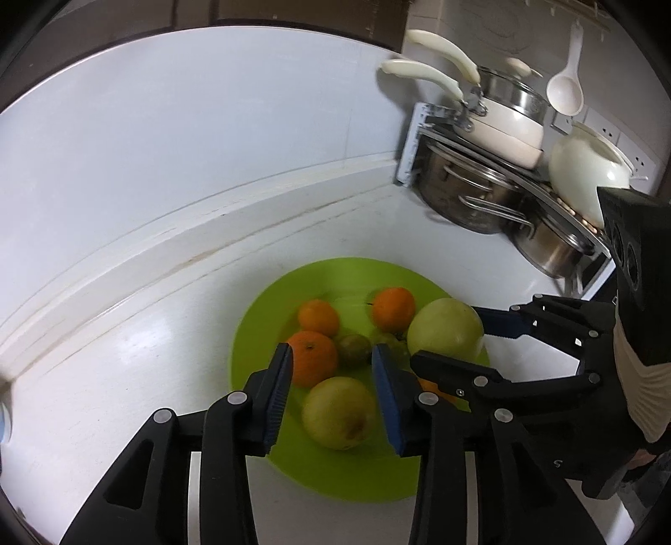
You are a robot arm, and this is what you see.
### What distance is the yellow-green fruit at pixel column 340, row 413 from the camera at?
~5.2 inches

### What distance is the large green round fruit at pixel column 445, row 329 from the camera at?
~5.4 inches

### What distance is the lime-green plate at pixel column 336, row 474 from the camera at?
~5.3 inches

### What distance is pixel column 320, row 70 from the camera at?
~8.7 inches

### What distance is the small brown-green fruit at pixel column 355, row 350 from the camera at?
~7.4 inches

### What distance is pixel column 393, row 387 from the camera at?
~3.5 inches

